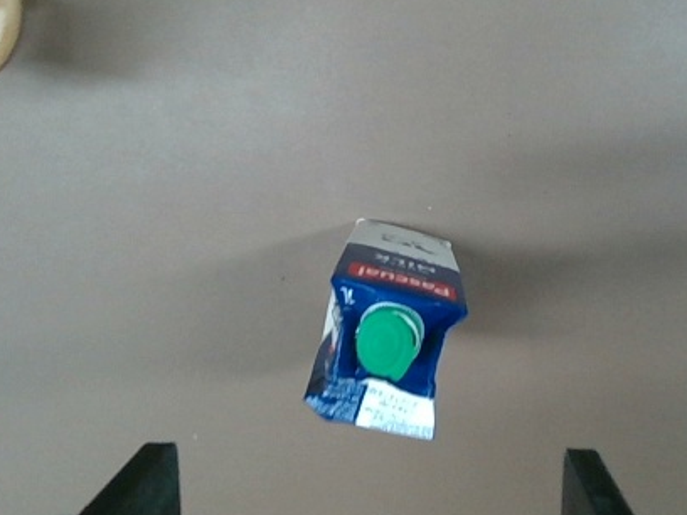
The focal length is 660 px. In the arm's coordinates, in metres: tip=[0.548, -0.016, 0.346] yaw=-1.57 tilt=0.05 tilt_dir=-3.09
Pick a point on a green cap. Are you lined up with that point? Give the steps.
Green cap: pixel (391, 327)
Spot straight below the gripper: (390, 323)
Error right in the picture ≈ 0.000 m
Error up in the picture ≈ -0.002 m
Picture right, in the arm's axes = (cos(yaw), sin(yaw)) = (cos(-1.57), sin(-1.57)) = (0.001, -1.000)
Picture up, in the arm's axes = (-sin(yaw), cos(yaw)) = (1.000, 0.001)
Move = error right × picture right + error up × picture up = 0.000 × (0.001, -1.000) + (-0.002) × (1.000, 0.001) = (-0.002, 0.000) m
Target = tip + move = (0.548, -0.016) + (-0.002, 0.000) = (0.546, -0.016) m
Distance to move = √((-0.002)² + 0.000²) = 0.002 m
Lined up (within 0.02 m)? 0.002 < 0.02, so yes
